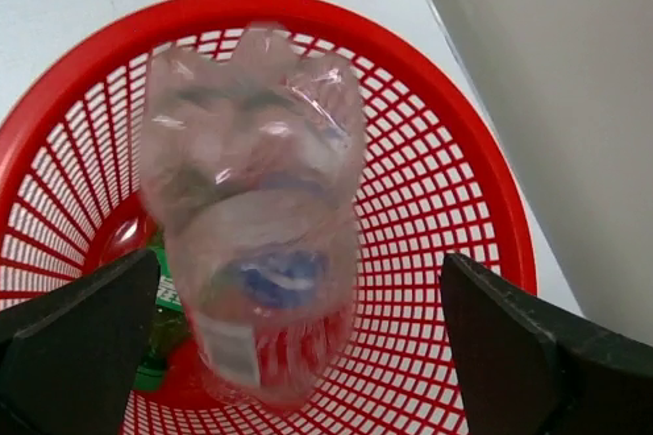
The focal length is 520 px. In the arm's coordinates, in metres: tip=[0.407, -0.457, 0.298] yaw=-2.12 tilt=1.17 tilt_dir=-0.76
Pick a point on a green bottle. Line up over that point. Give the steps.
Green bottle: at (169, 332)
Going straight down, the gripper lands at: (147, 304)
Gap right in the picture ≈ 0.009 m
Gap up in the picture ≈ -0.020 m
Picture right, in the arm's axes = (cos(yaw), sin(yaw)) = (cos(-2.12), sin(-2.12)) = (-0.522, -0.853)
Picture up, in the arm's axes = (-sin(yaw), cos(yaw)) = (0.853, -0.522)
Move = gap right × picture right + gap up × picture up = 0.009 × (-0.522, -0.853) + (-0.020) × (0.853, -0.522) = (-0.022, 0.003) m
Target = tip + move = (0.407, -0.457) + (-0.022, 0.003) = (0.385, -0.454) m
Length of the move = √((-0.022)² + 0.003²) = 0.022 m
Lined up already (within 0.02 m)? 0.022 ≥ 0.02, so no
